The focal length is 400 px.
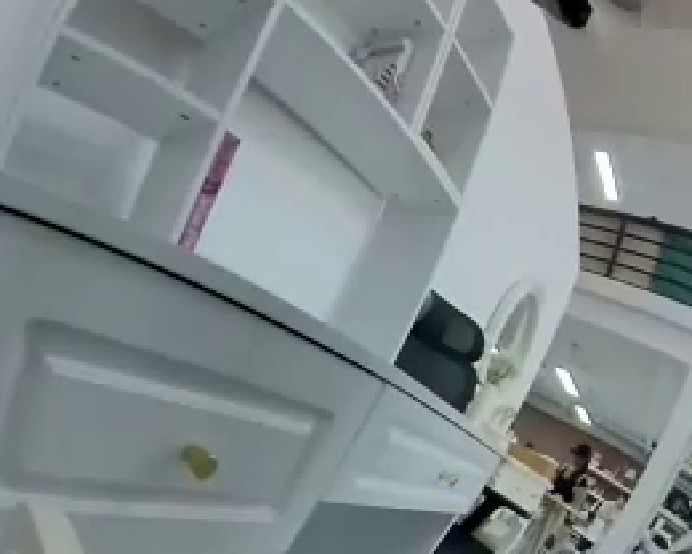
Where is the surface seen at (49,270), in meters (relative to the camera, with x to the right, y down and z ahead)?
(-0.148, -0.014, 0.176)

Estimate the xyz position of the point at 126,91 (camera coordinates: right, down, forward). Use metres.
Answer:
(-0.313, -0.321, 0.601)

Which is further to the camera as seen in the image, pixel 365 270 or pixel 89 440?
pixel 365 270

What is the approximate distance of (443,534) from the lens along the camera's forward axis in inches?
33.35

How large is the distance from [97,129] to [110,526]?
0.801 metres

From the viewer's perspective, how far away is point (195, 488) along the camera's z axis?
0.882 ft

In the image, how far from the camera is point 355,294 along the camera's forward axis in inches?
51.53

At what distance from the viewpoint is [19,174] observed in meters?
0.639

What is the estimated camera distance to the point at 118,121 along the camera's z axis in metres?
0.717

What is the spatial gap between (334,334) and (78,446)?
22.1cm

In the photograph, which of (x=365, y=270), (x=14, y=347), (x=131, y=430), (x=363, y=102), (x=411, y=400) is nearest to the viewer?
(x=14, y=347)

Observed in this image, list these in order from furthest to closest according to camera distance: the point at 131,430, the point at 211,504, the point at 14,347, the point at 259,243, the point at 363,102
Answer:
1. the point at 259,243
2. the point at 363,102
3. the point at 211,504
4. the point at 131,430
5. the point at 14,347

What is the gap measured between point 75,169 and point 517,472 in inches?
72.11

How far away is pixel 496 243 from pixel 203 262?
6.316ft

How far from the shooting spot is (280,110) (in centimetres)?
108.6

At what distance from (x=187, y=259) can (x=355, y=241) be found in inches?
44.07

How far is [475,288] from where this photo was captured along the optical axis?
6.383 ft

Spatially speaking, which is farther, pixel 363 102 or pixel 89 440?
pixel 363 102

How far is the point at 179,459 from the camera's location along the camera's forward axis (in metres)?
0.253

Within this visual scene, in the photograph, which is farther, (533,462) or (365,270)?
(533,462)

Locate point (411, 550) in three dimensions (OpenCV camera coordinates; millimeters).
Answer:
(204, 613, 856)

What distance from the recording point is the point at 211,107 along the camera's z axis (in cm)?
63.6

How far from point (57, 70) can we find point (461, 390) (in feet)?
5.476
